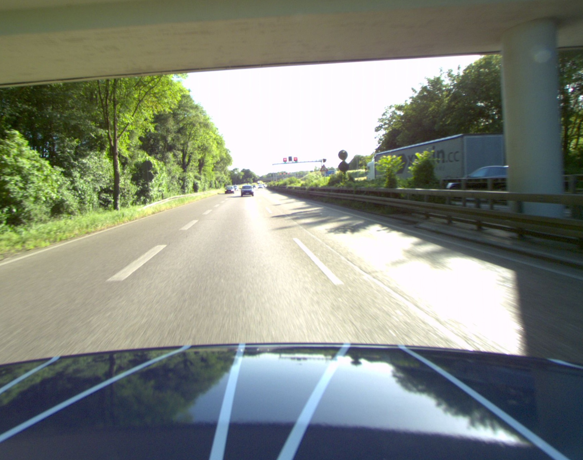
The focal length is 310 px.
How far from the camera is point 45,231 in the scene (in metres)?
11.4

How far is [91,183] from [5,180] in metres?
7.33

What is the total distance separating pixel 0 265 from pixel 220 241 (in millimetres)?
5483

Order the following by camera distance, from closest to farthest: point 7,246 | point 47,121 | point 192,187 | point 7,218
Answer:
1. point 7,246
2. point 7,218
3. point 47,121
4. point 192,187

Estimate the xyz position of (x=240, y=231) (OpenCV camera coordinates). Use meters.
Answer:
(-1.94, 0.03, 11.16)

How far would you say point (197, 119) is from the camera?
34.4 metres

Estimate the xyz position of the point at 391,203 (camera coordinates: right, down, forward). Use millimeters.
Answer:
(4044, -1195, 13812)

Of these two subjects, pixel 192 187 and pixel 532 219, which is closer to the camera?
pixel 532 219

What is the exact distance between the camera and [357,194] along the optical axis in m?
19.0

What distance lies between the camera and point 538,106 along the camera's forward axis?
8.04 meters

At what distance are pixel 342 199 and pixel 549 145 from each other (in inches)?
492

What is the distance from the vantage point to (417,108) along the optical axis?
39679mm

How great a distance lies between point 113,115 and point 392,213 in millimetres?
16663

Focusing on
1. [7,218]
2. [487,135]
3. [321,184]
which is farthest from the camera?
[321,184]

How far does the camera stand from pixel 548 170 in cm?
824

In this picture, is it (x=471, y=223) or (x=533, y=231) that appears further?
(x=471, y=223)

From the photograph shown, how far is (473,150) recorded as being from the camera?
67.7 feet

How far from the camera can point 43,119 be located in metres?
13.7

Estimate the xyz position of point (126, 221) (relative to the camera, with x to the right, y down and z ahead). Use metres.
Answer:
(-7.83, -0.35, 13.62)

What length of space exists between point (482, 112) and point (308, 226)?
3194 centimetres

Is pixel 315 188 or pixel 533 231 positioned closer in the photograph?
pixel 533 231

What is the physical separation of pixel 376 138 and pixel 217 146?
1332 inches

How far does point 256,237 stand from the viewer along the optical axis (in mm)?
9834
